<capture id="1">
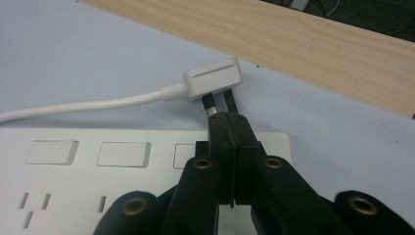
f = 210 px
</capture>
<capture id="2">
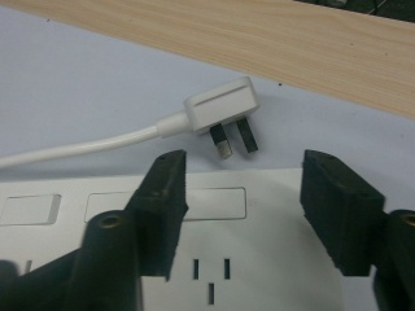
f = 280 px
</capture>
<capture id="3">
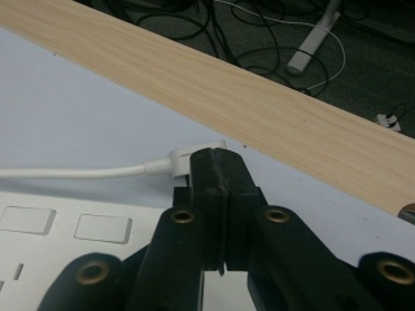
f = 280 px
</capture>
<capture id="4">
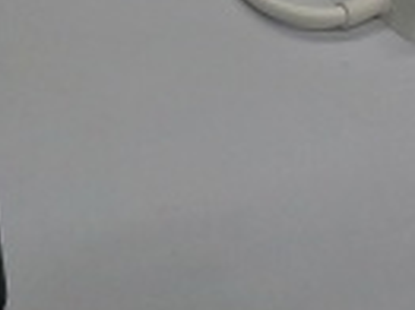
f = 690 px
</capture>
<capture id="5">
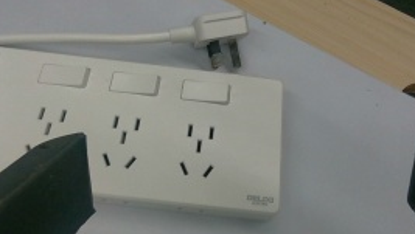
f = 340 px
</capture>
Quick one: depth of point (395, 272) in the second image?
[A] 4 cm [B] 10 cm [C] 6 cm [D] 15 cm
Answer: C
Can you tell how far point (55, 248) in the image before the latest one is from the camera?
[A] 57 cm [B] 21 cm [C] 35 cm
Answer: B
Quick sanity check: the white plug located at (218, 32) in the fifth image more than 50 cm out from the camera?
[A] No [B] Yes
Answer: A
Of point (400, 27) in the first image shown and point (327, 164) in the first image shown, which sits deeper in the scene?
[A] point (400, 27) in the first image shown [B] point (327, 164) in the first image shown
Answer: A
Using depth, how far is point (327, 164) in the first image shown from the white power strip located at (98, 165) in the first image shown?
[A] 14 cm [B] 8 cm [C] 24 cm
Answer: A
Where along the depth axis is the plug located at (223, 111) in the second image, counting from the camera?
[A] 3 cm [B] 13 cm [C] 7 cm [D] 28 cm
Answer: B
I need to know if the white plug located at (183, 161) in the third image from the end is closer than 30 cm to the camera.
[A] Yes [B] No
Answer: A
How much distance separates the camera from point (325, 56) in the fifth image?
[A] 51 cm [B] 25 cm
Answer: B
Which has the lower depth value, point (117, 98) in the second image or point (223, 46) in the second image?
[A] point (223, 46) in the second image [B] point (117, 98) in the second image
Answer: B
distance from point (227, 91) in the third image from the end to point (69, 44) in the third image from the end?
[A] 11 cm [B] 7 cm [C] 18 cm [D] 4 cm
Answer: C
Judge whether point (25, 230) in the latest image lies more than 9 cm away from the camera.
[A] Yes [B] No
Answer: B
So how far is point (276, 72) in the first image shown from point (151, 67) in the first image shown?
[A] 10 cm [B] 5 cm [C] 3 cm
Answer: A
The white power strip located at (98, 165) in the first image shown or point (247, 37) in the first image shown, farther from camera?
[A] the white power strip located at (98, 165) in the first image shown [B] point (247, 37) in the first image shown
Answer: B
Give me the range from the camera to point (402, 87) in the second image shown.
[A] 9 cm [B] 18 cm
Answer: B
